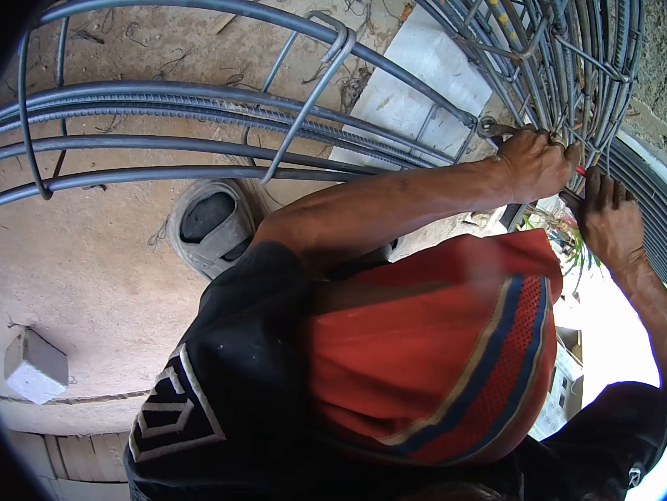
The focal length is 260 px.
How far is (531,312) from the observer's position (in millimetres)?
89

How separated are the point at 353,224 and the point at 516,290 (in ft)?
0.408

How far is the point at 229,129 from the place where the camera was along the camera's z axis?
258 mm

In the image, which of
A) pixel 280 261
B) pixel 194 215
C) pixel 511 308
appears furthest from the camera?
pixel 194 215

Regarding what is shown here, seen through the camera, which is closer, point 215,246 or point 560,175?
point 560,175

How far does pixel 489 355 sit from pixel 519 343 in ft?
0.055

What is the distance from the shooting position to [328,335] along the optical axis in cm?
13.4

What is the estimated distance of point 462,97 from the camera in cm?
30.1

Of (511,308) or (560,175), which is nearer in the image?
(511,308)

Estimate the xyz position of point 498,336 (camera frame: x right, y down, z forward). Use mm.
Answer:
(69, 37, 88)

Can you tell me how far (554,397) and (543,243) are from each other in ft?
13.842

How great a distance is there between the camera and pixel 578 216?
17.6 centimetres

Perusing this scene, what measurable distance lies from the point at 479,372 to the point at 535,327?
0.119 ft

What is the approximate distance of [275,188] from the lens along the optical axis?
0.362 m

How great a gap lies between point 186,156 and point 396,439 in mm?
317

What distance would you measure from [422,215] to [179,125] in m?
0.266

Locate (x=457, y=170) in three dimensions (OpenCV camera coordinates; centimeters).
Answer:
(11.3, -7.4, 20.9)

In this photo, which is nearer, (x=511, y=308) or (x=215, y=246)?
(x=511, y=308)

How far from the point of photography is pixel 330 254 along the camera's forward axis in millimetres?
209

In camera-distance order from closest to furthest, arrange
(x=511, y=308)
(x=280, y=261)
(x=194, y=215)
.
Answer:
(x=511, y=308), (x=280, y=261), (x=194, y=215)

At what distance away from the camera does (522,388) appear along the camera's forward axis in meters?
0.075

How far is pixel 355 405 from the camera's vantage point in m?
0.100

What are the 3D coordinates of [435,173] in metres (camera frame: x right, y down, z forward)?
(0.090, -0.068, 0.209)
